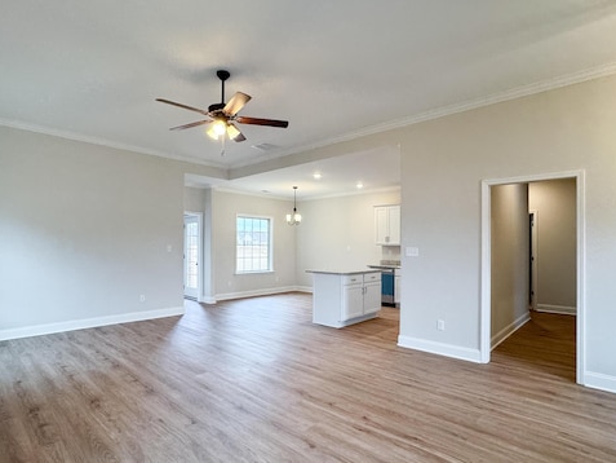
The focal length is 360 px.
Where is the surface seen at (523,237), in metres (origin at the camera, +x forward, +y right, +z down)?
(6.23, 3.70, 0.10)

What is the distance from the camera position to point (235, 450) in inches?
90.5

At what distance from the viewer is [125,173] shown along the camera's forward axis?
19.5 ft

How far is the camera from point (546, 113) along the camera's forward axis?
3.71 metres

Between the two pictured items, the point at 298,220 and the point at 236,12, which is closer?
the point at 236,12

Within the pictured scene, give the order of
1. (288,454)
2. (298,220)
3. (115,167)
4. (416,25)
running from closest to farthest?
(288,454) → (416,25) → (115,167) → (298,220)

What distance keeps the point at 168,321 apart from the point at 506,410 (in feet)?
16.6

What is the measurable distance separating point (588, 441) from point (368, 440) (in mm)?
1477

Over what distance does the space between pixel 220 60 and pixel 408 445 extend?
3.40 metres

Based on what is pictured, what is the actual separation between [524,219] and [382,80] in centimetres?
421

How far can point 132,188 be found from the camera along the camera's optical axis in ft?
19.8

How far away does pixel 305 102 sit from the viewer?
4.19 metres

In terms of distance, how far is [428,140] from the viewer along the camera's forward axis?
14.8 feet

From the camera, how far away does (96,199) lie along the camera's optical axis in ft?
18.4

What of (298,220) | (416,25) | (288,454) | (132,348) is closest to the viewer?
(288,454)

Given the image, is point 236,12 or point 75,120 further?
point 75,120

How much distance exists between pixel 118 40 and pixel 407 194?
138 inches

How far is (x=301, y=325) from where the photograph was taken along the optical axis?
5875 millimetres

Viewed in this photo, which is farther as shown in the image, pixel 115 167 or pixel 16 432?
pixel 115 167

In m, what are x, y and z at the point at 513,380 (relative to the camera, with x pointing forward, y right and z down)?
(3.53, 2.00, 1.45)

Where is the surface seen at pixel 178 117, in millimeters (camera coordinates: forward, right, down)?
(4651, -1690, -1494)

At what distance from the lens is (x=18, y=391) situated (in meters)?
3.16

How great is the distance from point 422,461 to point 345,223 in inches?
290
